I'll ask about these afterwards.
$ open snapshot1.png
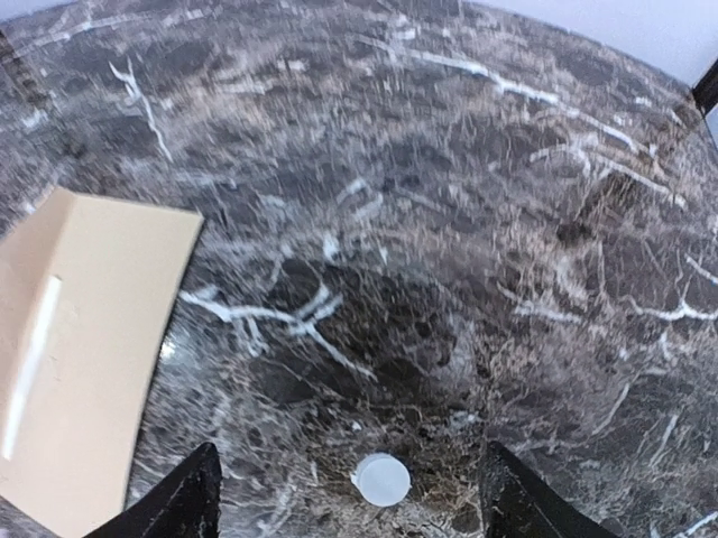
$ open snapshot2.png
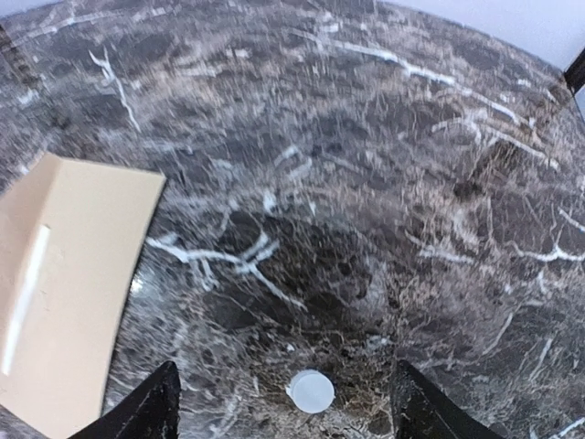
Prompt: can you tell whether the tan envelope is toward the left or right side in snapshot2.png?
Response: Left

